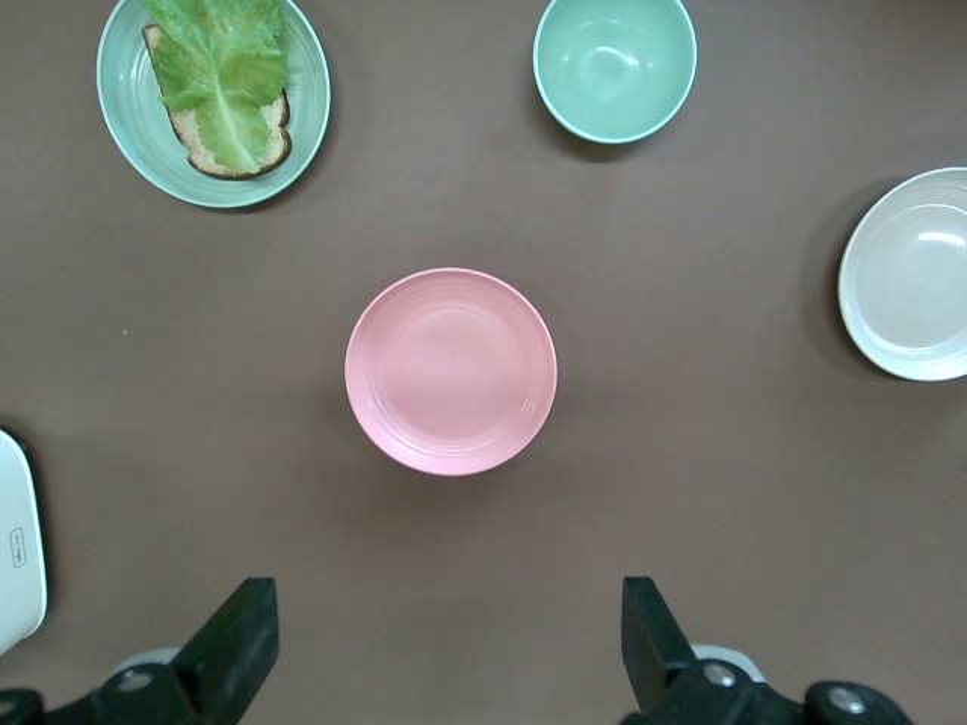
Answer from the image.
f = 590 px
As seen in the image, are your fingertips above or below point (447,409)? Below
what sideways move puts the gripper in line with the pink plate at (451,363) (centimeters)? Left 2.7 centimeters
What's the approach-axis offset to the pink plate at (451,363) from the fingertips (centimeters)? Roughly 41.0 centimeters
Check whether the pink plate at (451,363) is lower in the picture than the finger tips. No
